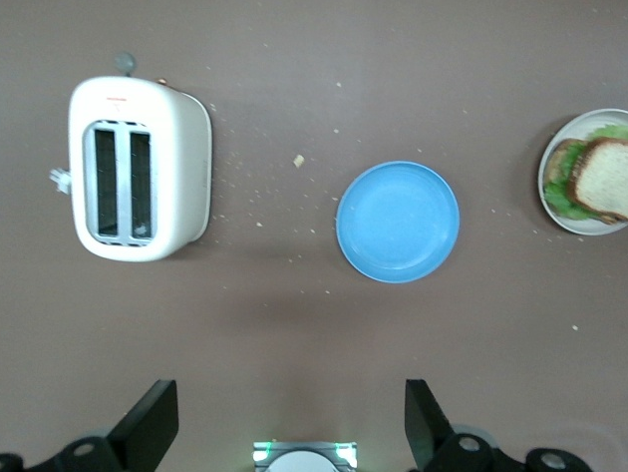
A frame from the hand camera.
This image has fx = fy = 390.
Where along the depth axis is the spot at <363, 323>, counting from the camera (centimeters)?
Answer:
67.7 cm.
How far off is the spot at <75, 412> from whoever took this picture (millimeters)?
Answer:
706 mm.
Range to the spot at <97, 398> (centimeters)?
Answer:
70.1 cm.
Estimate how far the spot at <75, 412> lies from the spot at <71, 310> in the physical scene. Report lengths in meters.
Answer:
0.201 m.
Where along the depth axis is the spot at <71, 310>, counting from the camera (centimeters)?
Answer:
66.6 cm.
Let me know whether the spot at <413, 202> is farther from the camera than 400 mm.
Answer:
Yes.
